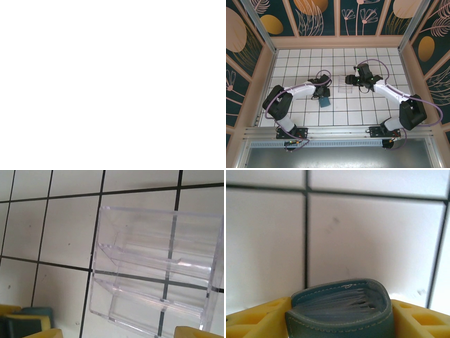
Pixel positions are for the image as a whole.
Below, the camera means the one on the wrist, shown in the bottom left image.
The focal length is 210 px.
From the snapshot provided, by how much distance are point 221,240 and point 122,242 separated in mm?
106

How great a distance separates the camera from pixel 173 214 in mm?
217

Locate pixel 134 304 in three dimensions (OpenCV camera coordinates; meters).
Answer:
(0.024, 0.057, 0.224)

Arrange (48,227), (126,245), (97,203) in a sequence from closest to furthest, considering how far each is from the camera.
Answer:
(126,245) < (97,203) < (48,227)

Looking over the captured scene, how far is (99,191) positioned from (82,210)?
0.04 metres

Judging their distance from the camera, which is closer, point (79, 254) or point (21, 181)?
point (79, 254)

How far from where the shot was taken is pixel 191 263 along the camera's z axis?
0.20 m

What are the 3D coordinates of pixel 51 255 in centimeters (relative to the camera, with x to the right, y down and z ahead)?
(-8.9, 0.3, 30.2)

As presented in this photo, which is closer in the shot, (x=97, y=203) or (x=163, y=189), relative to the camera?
(x=163, y=189)

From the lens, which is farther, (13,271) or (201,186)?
(13,271)

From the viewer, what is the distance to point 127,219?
244 mm

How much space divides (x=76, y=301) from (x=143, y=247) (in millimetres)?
114

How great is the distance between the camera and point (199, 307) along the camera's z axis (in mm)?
191

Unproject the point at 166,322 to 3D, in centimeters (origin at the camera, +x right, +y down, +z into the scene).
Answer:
(5.5, 7.0, 20.4)

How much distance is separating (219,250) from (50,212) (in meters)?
0.24

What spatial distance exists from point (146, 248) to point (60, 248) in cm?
13.0

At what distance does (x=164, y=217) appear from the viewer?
222mm

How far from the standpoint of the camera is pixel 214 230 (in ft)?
0.64

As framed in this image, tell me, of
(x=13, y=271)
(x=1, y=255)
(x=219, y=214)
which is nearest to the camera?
(x=219, y=214)

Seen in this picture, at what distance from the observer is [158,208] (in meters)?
0.23

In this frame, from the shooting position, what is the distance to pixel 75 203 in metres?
0.29

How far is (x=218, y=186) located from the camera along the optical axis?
0.20 metres

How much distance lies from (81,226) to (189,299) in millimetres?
165
